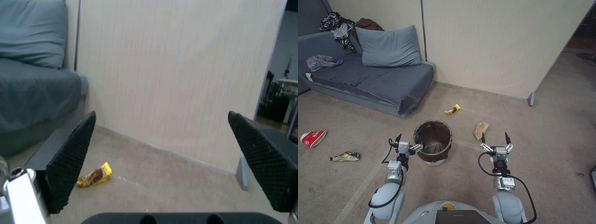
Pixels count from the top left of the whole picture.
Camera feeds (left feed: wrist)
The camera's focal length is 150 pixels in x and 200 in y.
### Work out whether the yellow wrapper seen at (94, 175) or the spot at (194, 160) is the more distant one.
The spot at (194, 160).

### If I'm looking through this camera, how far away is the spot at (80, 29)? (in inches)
About 45.3 inches.

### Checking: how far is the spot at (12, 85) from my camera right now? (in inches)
About 25.3 inches.

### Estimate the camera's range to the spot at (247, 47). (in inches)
About 35.6 inches.

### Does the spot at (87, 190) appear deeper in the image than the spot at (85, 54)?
No.

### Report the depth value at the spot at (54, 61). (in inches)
About 41.3 inches.

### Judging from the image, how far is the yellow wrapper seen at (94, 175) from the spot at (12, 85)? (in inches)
About 18.0 inches.

